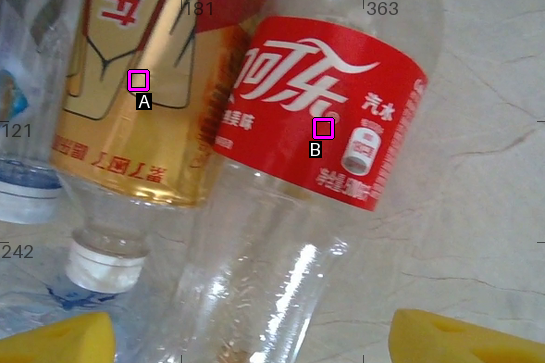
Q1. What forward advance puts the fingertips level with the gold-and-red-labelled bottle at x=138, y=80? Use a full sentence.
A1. Depth-wise, along the approach, the gold-and-red-labelled bottle at x=138, y=80 lies in front of the fingers by 5.3 centimetres.

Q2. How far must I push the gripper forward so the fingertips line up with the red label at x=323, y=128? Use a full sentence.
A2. The axial distance from the jaws to the red label at x=323, y=128 is 3.1 centimetres.

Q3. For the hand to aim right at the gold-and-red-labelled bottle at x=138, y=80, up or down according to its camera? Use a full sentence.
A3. In image space, the end effector points at the gold-and-red-labelled bottle at x=138, y=80 after moving up.

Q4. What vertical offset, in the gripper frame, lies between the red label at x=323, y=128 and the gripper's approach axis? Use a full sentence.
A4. Relative to where the jaws point in the wrist view, the red label at x=323, y=128 is 4.4 centimetres up.

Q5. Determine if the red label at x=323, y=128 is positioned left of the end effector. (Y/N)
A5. N

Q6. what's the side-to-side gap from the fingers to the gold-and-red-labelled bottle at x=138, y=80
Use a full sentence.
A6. The TCP must translate sideways to align with the gold-and-red-labelled bottle at x=138, y=80, by 3.6 centimetres to the left.

